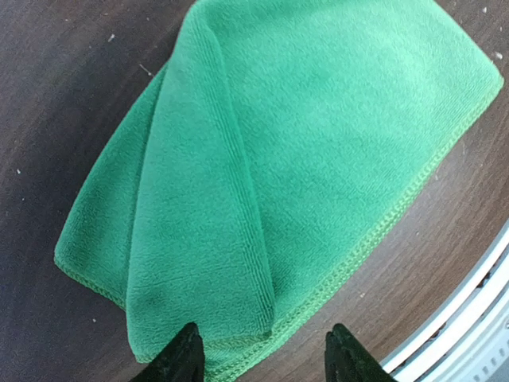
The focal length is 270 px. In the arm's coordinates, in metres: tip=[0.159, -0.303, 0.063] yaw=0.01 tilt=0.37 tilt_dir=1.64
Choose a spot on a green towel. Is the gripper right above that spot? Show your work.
Green towel: at (296, 121)
Going straight down, the gripper lands at: (265, 304)
Offset right in the image ≈ 0.015 m
Offset up in the image ≈ 0.090 m
Image right, in the arm's axes = (cos(yaw), sin(yaw)) = (cos(0.01), sin(0.01)) = (1.000, 0.010)
Image up, in the arm's axes = (-sin(yaw), cos(yaw)) = (-0.010, 1.000)
Move = offset right × image right + offset up × image up = 0.015 × (1.000, 0.010) + 0.090 × (-0.010, 1.000) = (0.014, 0.090) m
New position = tip + move = (0.159, -0.303) + (0.014, 0.090) = (0.173, -0.213) m
Length of the move = √(0.014² + 0.090²) = 0.091 m
Lined up (within 0.02 m)? 0.091 ≥ 0.02, so no
